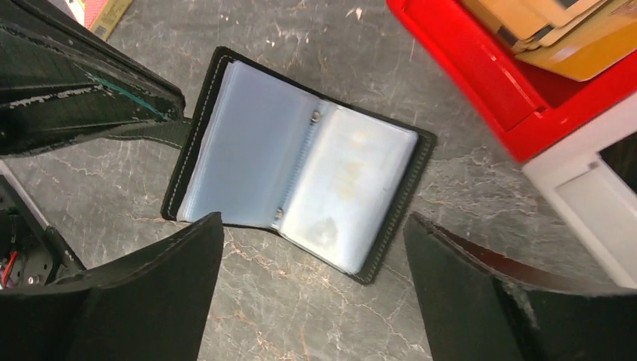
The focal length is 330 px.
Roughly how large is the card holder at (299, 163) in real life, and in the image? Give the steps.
Real size: about 13.4 cm
Opposite edges: (191, 131), (406, 207)
Apparent size = sqrt((406 - 191)^2 + (207 - 131)^2) = 228 px
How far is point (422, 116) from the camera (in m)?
0.20
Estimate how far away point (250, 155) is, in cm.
19.6
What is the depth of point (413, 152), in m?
0.20
